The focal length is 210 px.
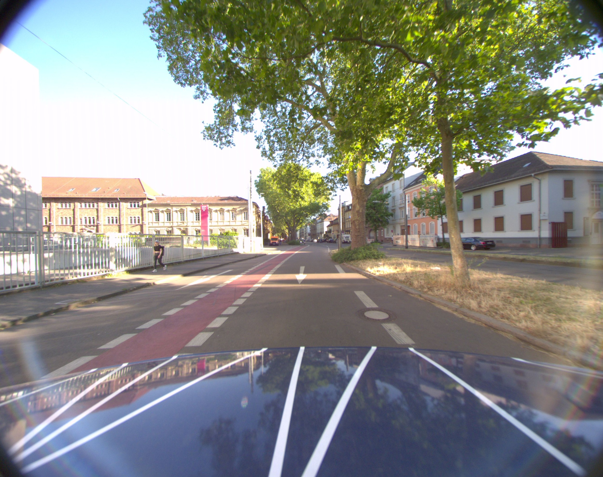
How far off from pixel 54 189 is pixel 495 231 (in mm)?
83107

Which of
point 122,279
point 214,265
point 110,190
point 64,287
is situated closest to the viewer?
point 64,287

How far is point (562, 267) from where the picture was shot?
10.3 metres

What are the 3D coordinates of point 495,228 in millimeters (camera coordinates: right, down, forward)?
(24337, -1524, 26788)

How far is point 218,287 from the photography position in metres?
7.91

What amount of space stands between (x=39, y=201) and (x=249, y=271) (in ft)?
102

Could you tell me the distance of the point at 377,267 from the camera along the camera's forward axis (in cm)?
981

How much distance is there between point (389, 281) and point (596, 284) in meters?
6.95

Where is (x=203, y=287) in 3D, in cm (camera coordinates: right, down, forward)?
(-380, 179, 809)

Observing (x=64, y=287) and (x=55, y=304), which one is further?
(x=64, y=287)

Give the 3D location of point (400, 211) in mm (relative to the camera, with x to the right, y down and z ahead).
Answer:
(21860, -6492, 47583)

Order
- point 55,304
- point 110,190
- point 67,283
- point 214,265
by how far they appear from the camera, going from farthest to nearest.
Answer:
1. point 110,190
2. point 214,265
3. point 67,283
4. point 55,304

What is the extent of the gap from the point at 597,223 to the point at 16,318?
4205 cm

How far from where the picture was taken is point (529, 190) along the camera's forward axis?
23.1 meters

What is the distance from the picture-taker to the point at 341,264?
12637mm

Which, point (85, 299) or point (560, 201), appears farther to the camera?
point (560, 201)

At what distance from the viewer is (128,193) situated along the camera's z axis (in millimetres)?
47919

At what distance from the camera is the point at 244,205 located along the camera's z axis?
1962 inches

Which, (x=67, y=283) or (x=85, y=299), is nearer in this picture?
(x=85, y=299)

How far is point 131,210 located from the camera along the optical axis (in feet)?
156

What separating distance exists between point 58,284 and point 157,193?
189ft

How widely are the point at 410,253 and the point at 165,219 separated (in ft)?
166

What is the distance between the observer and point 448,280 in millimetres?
6200
